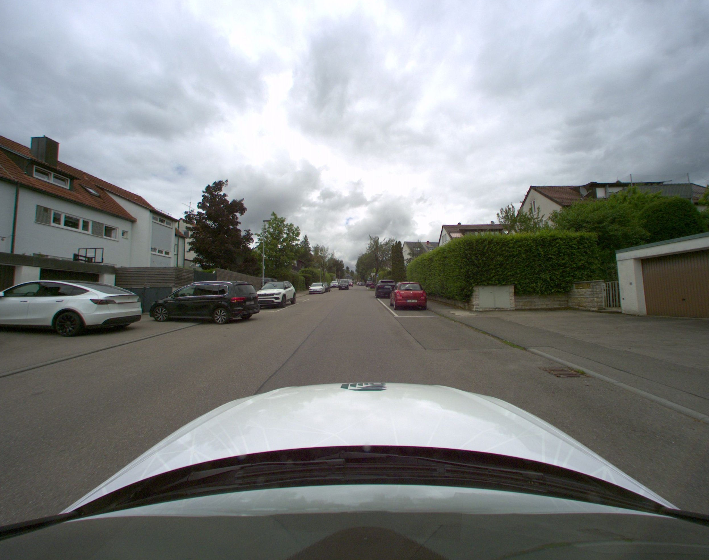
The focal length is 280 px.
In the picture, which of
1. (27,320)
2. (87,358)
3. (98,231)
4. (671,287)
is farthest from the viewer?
(98,231)

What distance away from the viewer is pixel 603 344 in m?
6.19

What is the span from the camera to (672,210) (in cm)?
1393

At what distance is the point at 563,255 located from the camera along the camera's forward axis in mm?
13266

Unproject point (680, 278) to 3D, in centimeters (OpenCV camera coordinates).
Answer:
(1103, -4, 909)

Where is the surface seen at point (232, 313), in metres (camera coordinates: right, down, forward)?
(-4.64, 1.26, 10.60)

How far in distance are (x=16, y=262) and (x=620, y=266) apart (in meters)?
23.1

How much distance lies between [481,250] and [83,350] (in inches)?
576

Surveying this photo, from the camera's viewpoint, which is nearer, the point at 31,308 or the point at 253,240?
the point at 31,308

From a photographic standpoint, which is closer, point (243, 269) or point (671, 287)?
point (671, 287)

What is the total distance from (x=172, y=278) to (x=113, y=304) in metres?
5.85

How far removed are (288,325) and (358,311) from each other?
15.6 feet

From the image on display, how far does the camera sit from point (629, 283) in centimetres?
1059

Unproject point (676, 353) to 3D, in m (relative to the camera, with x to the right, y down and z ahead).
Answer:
(6.33, 1.42, 5.29)

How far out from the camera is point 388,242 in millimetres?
45784

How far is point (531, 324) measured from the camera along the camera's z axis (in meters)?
9.05

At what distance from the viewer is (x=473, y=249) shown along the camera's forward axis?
13.3 m

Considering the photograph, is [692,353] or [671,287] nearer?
[692,353]

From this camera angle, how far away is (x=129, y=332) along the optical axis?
29.8 ft

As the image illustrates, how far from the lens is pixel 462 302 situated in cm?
1456

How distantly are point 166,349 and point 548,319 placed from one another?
12013mm

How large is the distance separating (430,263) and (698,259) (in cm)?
1159

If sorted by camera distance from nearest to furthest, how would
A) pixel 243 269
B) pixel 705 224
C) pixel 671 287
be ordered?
pixel 671 287
pixel 705 224
pixel 243 269
